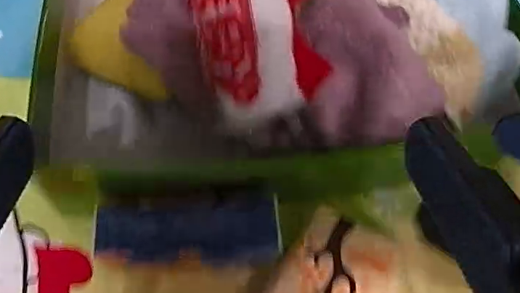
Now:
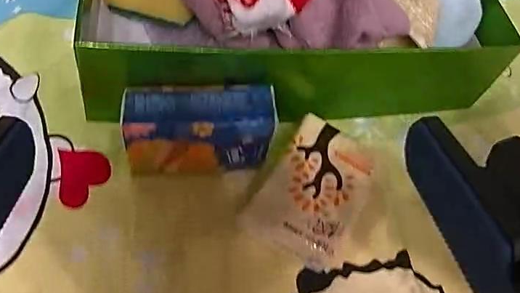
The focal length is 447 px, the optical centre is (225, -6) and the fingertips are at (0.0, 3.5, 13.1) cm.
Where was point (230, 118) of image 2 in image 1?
[224, 242]
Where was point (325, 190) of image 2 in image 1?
out of view
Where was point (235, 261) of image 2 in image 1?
out of view
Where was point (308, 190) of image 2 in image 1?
out of view
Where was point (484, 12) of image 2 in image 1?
out of view
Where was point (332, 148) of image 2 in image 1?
[346, 246]
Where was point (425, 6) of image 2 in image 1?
[464, 72]
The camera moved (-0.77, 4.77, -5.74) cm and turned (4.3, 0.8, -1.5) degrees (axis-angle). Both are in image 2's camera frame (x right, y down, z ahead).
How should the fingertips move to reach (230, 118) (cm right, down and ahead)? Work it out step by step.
Match in image 1: (224, 242)
Lens distortion: too large to triangulate
Estimated depth ≈ 20.0 cm
Right of the camera ≈ 0.2 cm
Down from the camera ≈ 5.7 cm
From the fingertips = (right, down, depth) - fingertips = (0.2, 5.7, 20.0) - (0.0, 3.5, 13.1) = (0.2, 2.2, 6.9) cm
Would the fingertips close on that exact spot? no
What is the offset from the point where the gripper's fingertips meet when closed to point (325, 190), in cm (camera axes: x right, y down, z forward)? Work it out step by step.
Match in image 1: out of view, so can't triangulate
Estimated depth ≈ 20.6 cm
Right of the camera ≈ 5.0 cm
Down from the camera ≈ 9.9 cm
From the fingertips = (right, down, depth) - fingertips = (5.0, 9.9, 20.6) - (0.0, 3.5, 13.1) = (5.0, 6.4, 7.5) cm
Would the fingertips close on that exact spot? no
